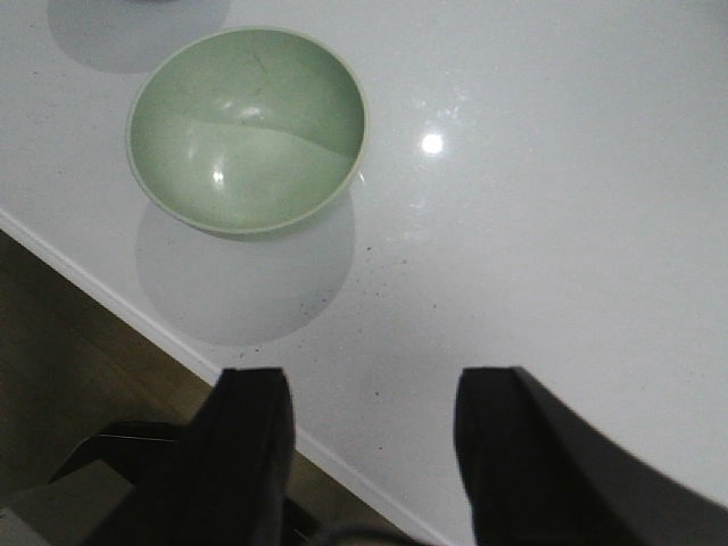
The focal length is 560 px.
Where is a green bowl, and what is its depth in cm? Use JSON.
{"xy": [246, 127], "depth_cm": 36.4}
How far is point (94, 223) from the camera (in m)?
0.357
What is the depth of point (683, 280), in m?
0.344
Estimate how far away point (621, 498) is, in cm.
7.1
